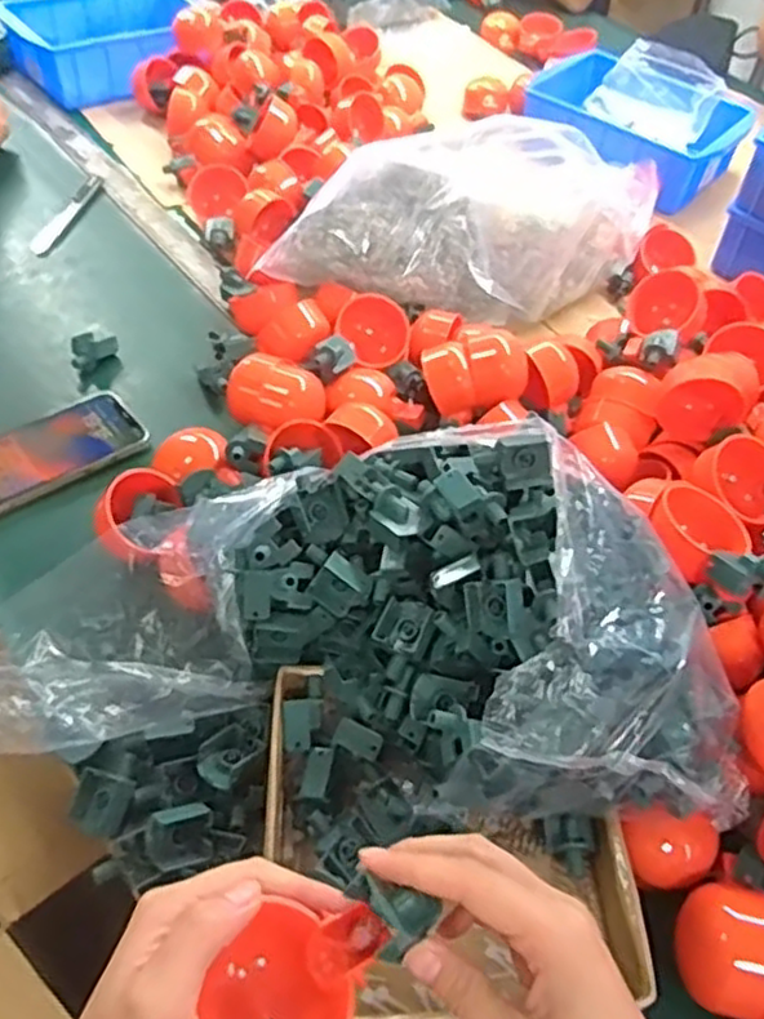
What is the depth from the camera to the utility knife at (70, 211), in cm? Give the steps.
Edge pixels: (102, 179), (33, 254)
Physical size across the view ≈ 10.9 cm
Apparent size = √((102 - 33)² + (254 - 179)²) = 102 px
Focal length ≈ 810 px
Depth = focal length × physical size / apparent size = 810 × 10.9 / 102 = 86.6 cm
